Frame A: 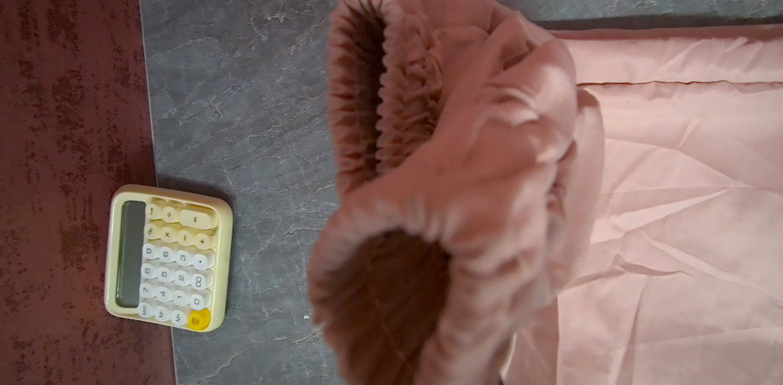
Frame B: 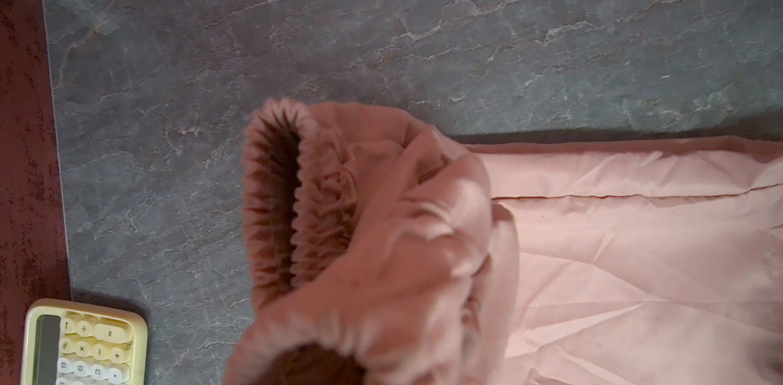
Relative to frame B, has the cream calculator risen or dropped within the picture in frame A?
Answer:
risen
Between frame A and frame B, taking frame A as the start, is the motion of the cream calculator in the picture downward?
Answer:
yes
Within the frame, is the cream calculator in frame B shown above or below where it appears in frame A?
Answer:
below
